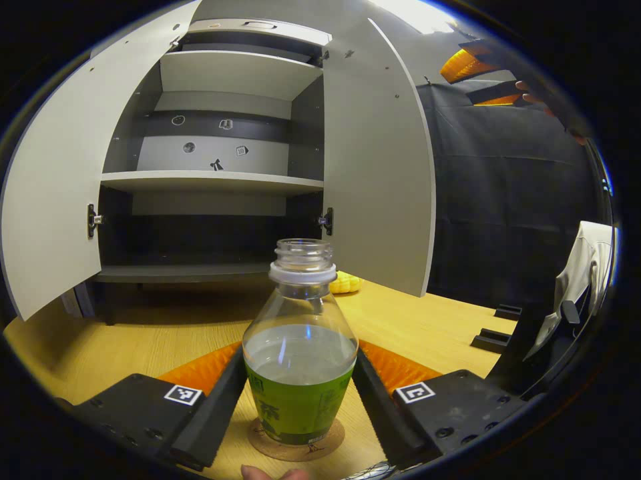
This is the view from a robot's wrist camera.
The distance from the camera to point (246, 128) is 60 cm.
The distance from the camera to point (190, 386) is 7 cm.
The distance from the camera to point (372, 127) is 32 cm.
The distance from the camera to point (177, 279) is 32 cm.
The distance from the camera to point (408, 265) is 28 cm.
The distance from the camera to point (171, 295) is 46 cm.
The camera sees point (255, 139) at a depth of 63 cm.
